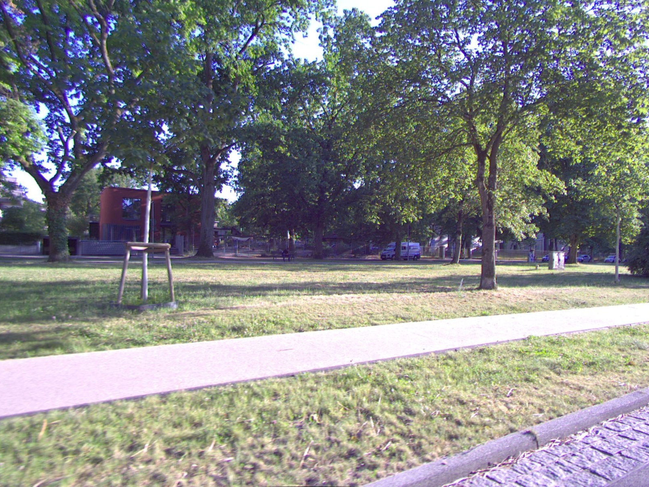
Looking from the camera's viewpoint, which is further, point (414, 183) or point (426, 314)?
point (414, 183)

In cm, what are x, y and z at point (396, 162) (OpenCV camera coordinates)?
(211, -229, 1187)

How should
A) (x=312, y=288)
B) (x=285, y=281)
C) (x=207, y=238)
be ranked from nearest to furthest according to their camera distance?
(x=312, y=288) → (x=285, y=281) → (x=207, y=238)

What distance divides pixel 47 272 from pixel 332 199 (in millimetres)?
21711

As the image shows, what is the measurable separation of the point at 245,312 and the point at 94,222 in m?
62.7

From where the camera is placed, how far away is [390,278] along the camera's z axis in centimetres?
1453

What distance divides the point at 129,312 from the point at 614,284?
16.6 m

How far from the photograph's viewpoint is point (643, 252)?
892 inches

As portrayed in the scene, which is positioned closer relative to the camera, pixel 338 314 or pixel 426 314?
pixel 338 314

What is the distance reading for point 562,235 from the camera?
42.6 metres

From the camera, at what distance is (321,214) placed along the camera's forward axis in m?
33.4

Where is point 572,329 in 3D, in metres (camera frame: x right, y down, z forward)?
(4.33, 1.44, 7.11)

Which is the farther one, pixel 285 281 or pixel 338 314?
pixel 285 281

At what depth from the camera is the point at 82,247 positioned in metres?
39.2

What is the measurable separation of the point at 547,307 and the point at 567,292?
3.03 meters

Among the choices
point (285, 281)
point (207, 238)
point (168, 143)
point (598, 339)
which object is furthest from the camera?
point (207, 238)

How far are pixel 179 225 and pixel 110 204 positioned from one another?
10.0 metres

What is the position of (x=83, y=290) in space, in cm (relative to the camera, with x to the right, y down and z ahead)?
(-527, 98, 858)

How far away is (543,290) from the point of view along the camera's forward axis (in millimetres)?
12266

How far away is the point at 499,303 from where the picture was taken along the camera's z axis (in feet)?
31.6

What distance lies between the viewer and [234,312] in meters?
6.91

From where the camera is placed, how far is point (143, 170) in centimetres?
720

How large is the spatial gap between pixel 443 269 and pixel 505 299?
11.9 m
